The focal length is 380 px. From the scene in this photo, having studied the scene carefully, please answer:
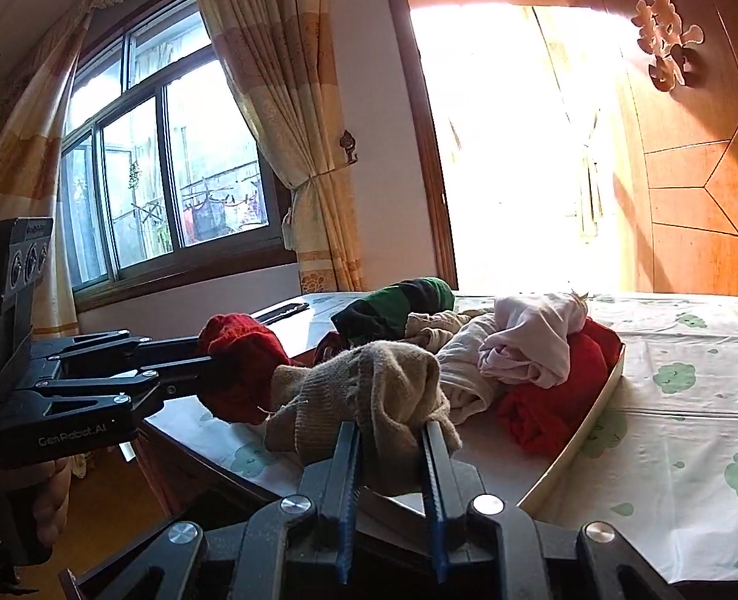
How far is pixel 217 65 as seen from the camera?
132.4cm

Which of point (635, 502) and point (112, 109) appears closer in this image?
point (635, 502)

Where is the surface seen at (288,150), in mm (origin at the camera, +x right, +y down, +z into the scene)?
(-279, -519, 1194)

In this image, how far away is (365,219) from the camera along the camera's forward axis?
51.12 inches

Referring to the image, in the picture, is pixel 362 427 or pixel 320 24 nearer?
pixel 362 427

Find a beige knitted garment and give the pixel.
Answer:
(375,392)

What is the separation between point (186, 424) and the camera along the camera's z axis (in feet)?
1.115

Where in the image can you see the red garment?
(241,355)

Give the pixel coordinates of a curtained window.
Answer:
[169, 160]

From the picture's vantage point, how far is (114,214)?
5.385 feet

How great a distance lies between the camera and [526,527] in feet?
0.204

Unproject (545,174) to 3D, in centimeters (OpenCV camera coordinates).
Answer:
(134.7, -100.3, 255.1)

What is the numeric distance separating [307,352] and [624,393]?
329 millimetres

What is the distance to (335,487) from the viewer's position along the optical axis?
0.257 ft

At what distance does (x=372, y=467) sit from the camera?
0.102 meters

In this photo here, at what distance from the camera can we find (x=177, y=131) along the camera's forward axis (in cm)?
144.7

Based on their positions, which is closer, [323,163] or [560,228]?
[323,163]

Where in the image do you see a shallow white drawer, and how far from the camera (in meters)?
[582, 439], 0.201 meters

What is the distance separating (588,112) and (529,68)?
576 millimetres

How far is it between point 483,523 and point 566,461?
0.155 metres

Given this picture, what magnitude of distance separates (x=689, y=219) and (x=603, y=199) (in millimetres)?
1977
